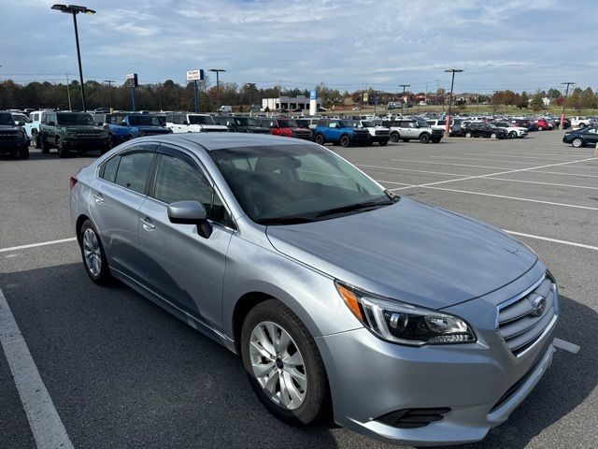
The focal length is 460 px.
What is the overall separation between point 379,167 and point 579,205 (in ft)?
26.3

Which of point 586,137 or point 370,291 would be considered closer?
point 370,291

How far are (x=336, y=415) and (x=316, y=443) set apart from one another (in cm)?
32

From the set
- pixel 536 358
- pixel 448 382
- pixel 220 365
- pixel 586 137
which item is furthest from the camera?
pixel 586 137

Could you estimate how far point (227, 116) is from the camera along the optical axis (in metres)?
29.5

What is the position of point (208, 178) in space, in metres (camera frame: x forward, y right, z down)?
(3.31, -0.65, -0.33)

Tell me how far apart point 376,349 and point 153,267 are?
7.17ft

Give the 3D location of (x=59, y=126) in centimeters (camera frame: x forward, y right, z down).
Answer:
(1955, -1018, -415)

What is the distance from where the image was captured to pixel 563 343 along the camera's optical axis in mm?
3686

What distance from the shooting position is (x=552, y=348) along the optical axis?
2.89 metres

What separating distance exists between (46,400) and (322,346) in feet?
6.26

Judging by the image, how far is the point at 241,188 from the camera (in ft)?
10.6

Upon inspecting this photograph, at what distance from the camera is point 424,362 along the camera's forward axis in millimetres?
2152

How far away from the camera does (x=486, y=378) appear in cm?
221

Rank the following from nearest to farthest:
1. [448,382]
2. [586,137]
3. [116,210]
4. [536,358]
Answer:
[448,382], [536,358], [116,210], [586,137]

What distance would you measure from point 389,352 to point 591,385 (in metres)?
1.92

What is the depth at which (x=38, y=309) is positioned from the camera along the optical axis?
429cm

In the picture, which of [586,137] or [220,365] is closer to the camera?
[220,365]

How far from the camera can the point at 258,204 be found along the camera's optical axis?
10.3ft

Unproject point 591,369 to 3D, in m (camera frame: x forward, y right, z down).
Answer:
(3.32, 2.12, 1.05)

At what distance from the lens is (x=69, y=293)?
4.66 m

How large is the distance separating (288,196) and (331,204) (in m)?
0.34

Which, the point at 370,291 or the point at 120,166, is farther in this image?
the point at 120,166
